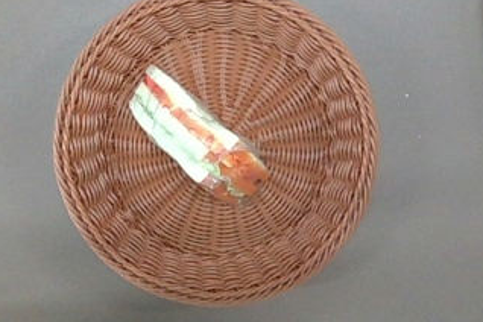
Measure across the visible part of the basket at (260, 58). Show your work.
Physical size ≈ 29.0 cm
Edge pixels: (55, 143), (377, 143)
Apparent size = 377 - 55 = 322 px
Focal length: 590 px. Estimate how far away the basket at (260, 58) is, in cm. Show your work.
Depth = focal length * physical size / apparent size = 590 * 29.0 / 322 = 53.1 cm
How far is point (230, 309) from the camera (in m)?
0.61
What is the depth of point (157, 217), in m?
0.59
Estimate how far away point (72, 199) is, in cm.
53.9
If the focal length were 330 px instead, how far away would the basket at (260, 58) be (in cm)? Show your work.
Depth = focal length * physical size / apparent size = 330 * 29.0 / 322 = 29.7 cm
